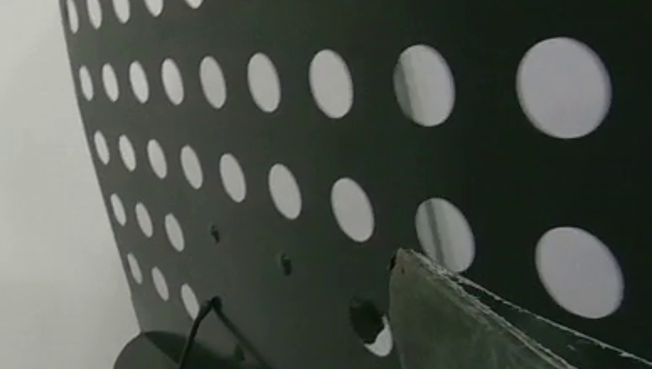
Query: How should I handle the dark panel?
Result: Grip it gently by its outer edge and keep clear of the cable near it.
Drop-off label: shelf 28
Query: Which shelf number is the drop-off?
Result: The drop-off is shelf 28.
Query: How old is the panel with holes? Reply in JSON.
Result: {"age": null, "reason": "can't tell from the photo"}
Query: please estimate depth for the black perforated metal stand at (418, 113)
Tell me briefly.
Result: The depth is 20.7 cm.
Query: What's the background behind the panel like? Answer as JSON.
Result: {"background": "plain, pale grey"}
